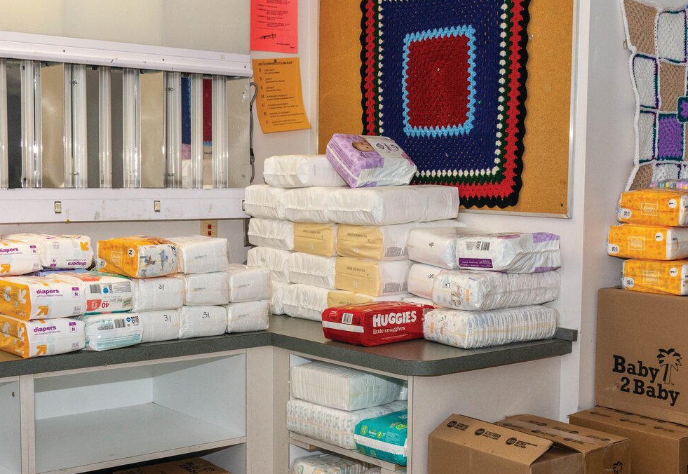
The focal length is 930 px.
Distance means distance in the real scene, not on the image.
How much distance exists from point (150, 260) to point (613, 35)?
1.62m

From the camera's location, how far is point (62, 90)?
10.8ft

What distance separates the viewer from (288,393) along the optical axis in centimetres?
308

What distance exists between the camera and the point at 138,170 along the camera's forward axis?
11.3ft

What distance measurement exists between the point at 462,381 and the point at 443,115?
1078 mm

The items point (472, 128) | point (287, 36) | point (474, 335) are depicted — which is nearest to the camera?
point (474, 335)

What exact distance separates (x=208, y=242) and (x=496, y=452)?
1.15 meters

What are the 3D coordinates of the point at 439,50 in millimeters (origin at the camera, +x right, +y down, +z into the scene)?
(344, -670, 3356)

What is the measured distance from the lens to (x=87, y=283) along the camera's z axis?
271 cm

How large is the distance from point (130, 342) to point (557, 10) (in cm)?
168

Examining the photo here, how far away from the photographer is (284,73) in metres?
3.90

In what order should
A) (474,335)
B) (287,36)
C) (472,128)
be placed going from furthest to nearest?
(287,36) > (472,128) > (474,335)

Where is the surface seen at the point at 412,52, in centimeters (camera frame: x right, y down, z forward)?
(26, -69, 347)

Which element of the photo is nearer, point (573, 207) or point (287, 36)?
point (573, 207)

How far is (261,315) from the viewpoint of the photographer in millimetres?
3102

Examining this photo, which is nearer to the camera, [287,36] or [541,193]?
[541,193]

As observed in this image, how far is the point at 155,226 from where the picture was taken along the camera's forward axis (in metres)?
3.56

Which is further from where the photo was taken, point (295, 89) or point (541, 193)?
point (295, 89)

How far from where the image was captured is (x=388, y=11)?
11.7ft

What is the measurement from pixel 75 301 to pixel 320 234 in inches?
36.9

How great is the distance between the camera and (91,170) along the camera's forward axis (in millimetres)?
3350

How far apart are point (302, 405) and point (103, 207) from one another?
1037 millimetres

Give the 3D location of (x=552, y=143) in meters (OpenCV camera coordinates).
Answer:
(0.67, -0.30, 3.00)
